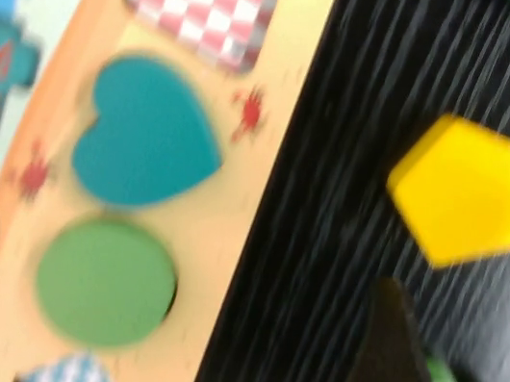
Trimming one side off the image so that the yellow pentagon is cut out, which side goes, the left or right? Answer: Right.
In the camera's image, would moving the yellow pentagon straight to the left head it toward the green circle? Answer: Yes.
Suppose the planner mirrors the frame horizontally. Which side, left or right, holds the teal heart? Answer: Right.
